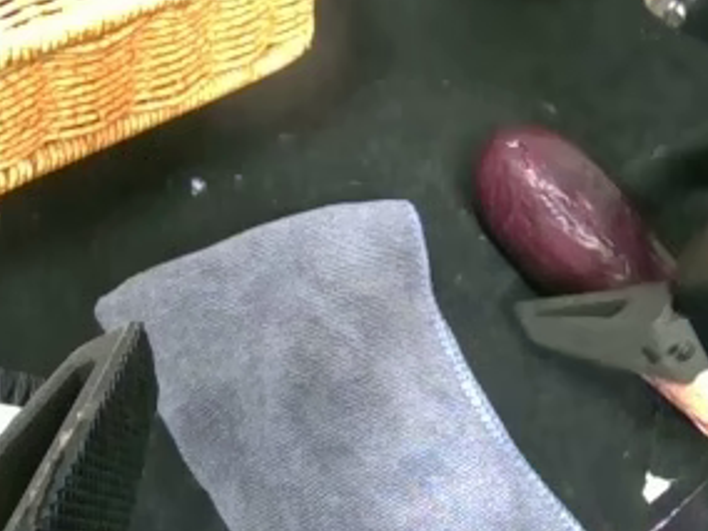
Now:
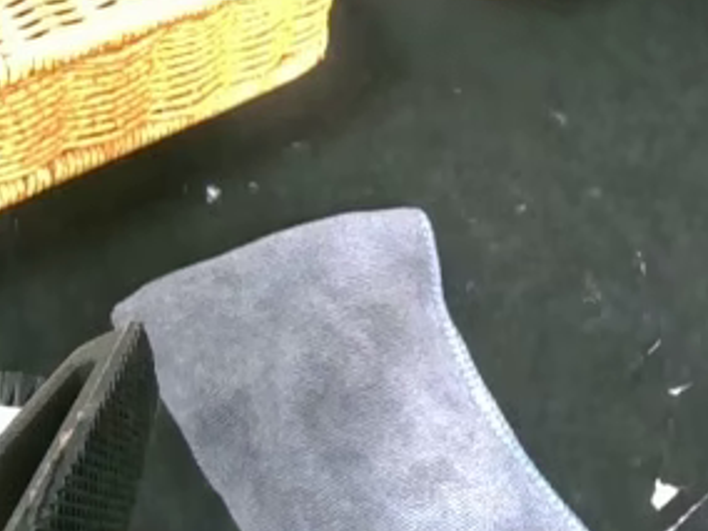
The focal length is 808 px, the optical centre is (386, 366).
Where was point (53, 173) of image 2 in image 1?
[35, 165]
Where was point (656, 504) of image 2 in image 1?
[648, 497]
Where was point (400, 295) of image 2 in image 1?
[387, 287]
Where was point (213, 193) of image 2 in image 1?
[198, 185]
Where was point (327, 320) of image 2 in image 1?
[314, 312]
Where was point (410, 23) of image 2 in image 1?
[397, 13]
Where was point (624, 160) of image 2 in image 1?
[614, 151]
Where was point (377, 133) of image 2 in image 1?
[365, 124]
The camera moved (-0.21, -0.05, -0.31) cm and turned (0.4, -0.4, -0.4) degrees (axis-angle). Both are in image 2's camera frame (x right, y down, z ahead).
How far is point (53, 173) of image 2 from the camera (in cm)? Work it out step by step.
In image 1: (35, 165)
Lens distortion: small
Without the rotation = (35, 165) rotated by (-0.4, 0.4, 0.4) degrees = (44, 169)
Parallax in x = 44 - 53 = -9 px, too small to triangulate
Depth ≈ 27.6 cm
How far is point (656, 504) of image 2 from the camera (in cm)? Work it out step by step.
In image 1: (648, 497)
Lens distortion: small
Without the rotation = (648, 497) rotated by (-0.4, 0.4, 0.4) degrees = (654, 505)
Parallax in x = 654 - 656 = -2 px, too small to triangulate
Depth ≈ 30.3 cm
